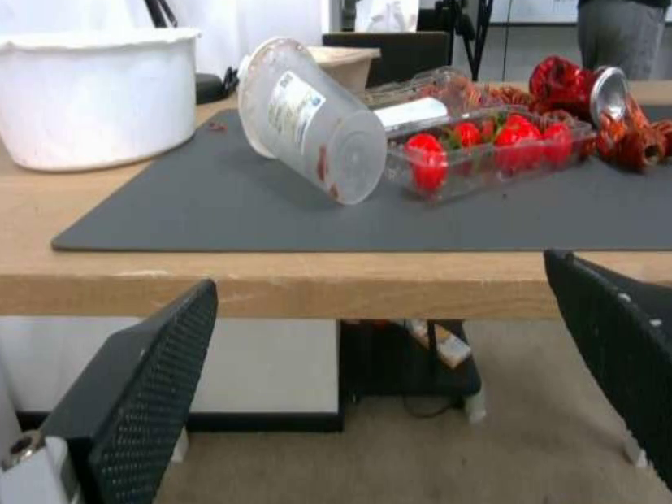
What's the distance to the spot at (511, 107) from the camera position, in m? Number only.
0.423

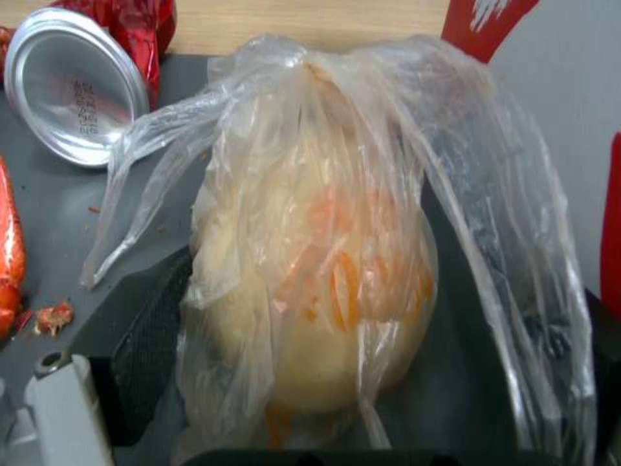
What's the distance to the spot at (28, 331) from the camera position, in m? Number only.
0.108

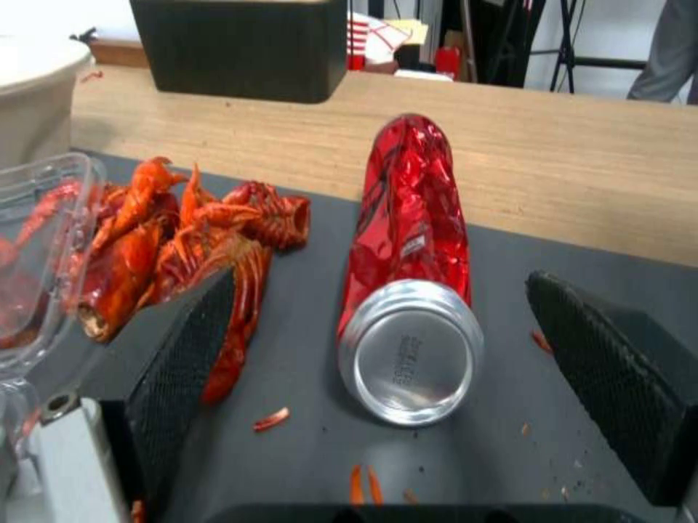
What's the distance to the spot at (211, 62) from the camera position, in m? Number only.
0.389

